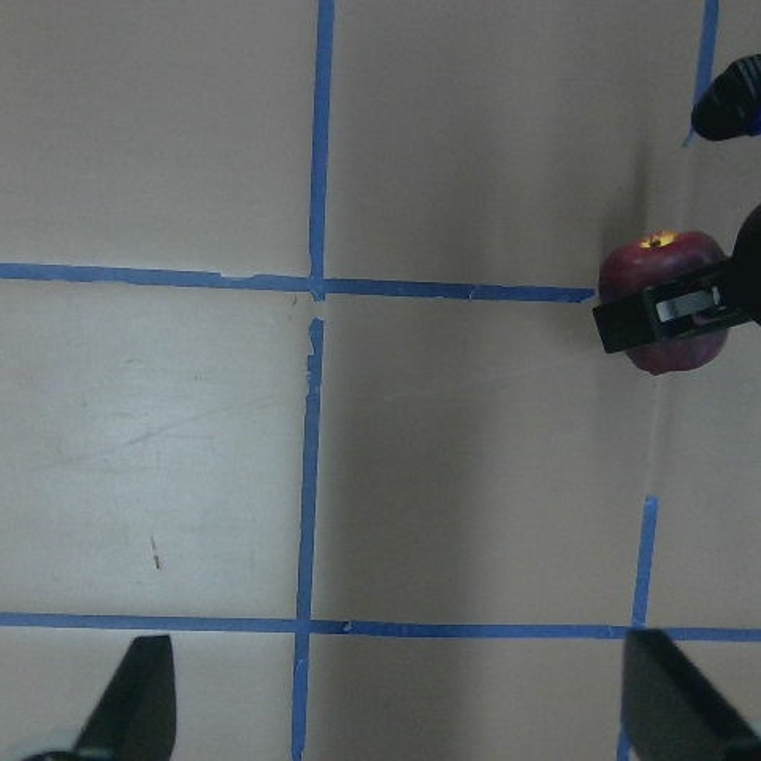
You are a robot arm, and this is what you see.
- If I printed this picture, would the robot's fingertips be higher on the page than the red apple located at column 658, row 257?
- no
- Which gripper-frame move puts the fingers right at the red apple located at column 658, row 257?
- 174 millimeters right, then 100 millimeters up, then 285 millimeters forward
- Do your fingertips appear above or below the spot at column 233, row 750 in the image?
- above
